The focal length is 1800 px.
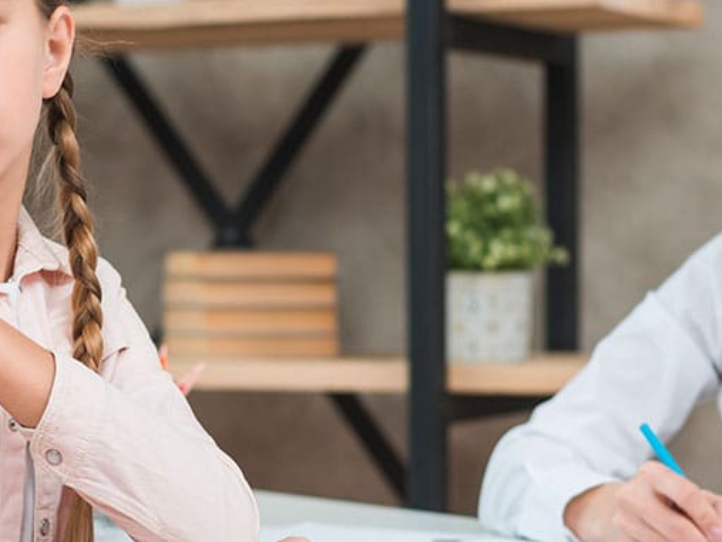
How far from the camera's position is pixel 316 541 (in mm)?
1460

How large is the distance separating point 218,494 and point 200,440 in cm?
4

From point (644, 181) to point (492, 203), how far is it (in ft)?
1.16

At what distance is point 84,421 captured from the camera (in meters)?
1.06

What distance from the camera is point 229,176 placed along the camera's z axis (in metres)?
3.01

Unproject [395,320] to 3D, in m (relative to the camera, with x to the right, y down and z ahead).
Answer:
(0.06, 0.08, 2.90)

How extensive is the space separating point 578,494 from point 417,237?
0.87 metres

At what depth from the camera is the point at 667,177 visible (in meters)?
2.70

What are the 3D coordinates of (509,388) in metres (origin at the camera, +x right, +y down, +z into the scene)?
(0.20, 0.16, 2.37)

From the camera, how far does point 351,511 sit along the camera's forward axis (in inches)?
65.9

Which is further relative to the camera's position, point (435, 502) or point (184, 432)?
point (435, 502)

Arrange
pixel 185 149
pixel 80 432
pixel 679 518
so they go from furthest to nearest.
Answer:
pixel 185 149
pixel 679 518
pixel 80 432

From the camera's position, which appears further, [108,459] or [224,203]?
[224,203]

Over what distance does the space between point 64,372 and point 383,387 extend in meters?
1.40

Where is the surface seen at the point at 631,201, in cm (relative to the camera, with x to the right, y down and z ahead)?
(41, -11, 273)

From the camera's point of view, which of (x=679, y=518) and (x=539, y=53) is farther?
(x=539, y=53)

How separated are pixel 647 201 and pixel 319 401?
646 mm

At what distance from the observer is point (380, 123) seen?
290cm

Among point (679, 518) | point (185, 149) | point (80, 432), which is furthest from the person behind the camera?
point (185, 149)

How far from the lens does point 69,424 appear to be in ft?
3.48

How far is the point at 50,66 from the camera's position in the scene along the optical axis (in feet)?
3.98

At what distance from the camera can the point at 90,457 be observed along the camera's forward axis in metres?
1.07

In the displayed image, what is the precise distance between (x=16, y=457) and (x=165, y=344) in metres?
1.53
